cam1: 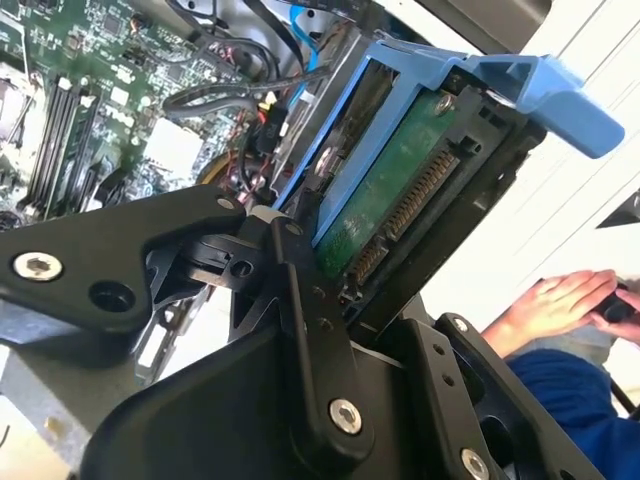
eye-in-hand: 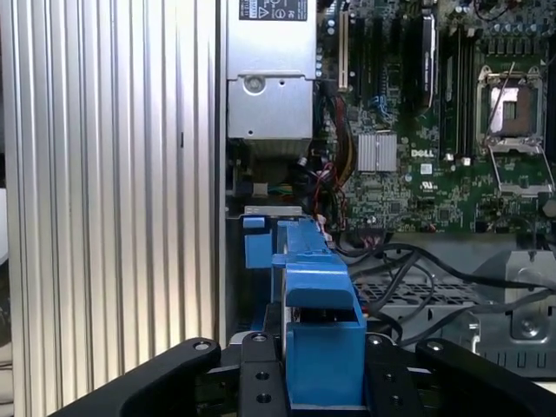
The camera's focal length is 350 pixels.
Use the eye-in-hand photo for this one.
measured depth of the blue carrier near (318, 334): 9 cm
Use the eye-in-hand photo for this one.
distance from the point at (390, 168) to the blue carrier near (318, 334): 33 cm
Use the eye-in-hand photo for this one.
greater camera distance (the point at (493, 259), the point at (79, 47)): The point at (79, 47)
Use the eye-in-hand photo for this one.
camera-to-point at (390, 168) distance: 39 cm
